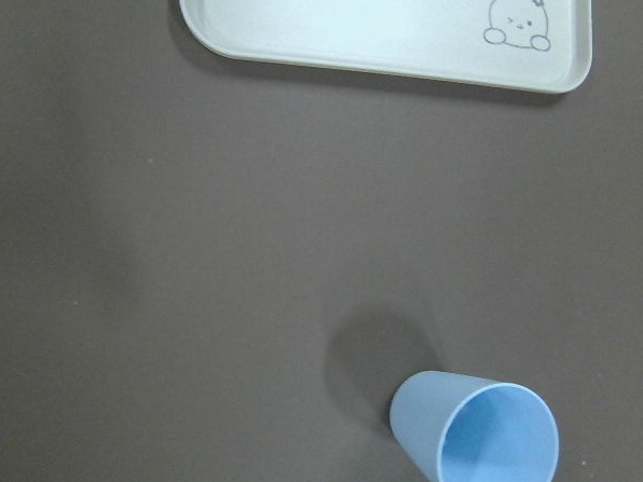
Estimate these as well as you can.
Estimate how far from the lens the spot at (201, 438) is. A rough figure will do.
302 millimeters
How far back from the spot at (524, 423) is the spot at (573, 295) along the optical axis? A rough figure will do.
90 millimeters
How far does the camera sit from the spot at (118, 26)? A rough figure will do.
297 millimeters
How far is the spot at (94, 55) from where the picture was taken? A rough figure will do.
293 millimeters
